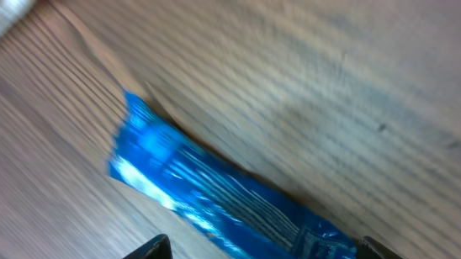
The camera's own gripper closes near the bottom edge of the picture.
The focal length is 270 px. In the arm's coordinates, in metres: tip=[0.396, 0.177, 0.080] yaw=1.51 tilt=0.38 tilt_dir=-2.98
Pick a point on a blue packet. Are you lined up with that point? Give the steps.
Blue packet: at (289, 246)
Spot straight below the gripper: (273, 193)
Error right in the picture ≈ 0.011 m
Error up in the picture ≈ -0.033 m
Picture right, in the arm's axes = (cos(yaw), sin(yaw)) = (cos(1.51), sin(1.51)) = (0.061, 0.998)
Picture up, in the arm's axes = (-sin(yaw), cos(yaw)) = (-0.998, 0.061)
Move = error right · picture right + error up · picture up = 0.011 · (0.061, 0.998) + (-0.033) · (-0.998, 0.061) = (0.034, 0.009) m
Target = tip + move = (0.396, 0.177) + (0.034, 0.009) = (0.430, 0.186) m
Distance to move = √(0.034² + 0.009²) = 0.035 m
Lined up (within 0.02 m)? 0.035 ≥ 0.02, so no
